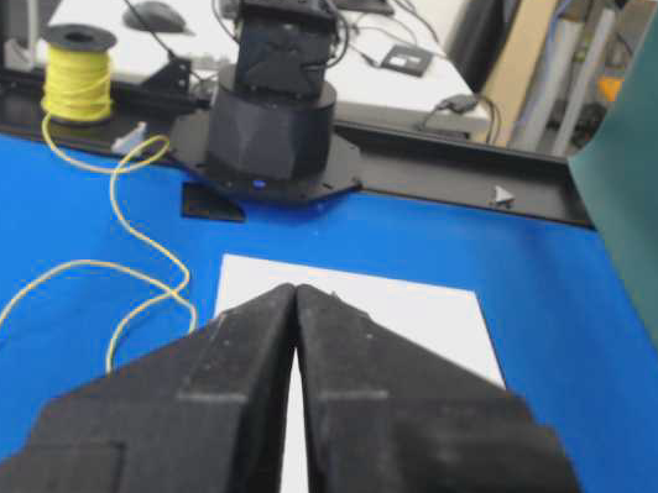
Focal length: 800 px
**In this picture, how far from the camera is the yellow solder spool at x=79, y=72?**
Approx. 0.704 m

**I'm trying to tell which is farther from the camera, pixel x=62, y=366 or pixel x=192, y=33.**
Pixel x=192, y=33

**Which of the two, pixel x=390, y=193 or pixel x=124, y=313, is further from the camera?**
Pixel x=390, y=193

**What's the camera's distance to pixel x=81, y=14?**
Approx. 1.109 m

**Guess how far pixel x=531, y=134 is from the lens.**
Approx. 1.952 m

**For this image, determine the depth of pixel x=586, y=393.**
Approx. 0.536 m

